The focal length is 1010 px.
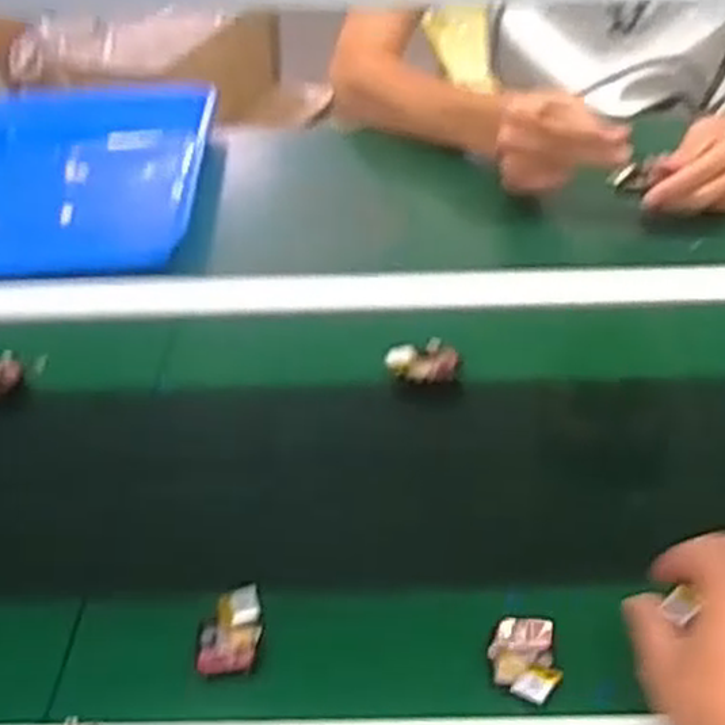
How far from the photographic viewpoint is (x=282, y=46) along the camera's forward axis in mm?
2652

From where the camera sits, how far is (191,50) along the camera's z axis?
2369 mm

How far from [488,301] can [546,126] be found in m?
0.150

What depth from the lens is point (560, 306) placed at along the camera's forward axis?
0.827m

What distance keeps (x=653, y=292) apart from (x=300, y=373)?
0.293m

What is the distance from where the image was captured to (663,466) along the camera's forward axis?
124.9cm

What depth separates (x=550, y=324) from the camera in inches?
32.79

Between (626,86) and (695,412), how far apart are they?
38.0 centimetres

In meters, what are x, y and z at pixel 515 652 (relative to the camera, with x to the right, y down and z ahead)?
(0.087, 0.163, 0.545)

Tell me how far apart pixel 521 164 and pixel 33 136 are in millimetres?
515

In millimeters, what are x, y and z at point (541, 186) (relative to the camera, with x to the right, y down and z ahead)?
(157, -146, 897)

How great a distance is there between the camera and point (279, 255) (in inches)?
38.84

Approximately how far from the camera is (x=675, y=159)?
2.838 feet

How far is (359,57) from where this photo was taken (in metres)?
1.098

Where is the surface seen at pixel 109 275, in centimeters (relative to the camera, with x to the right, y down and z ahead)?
(-21.5, -6.8, 94.2)

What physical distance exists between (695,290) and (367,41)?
0.474 metres

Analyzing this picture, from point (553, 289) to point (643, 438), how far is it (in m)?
0.472

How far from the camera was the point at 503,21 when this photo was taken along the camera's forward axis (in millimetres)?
1148
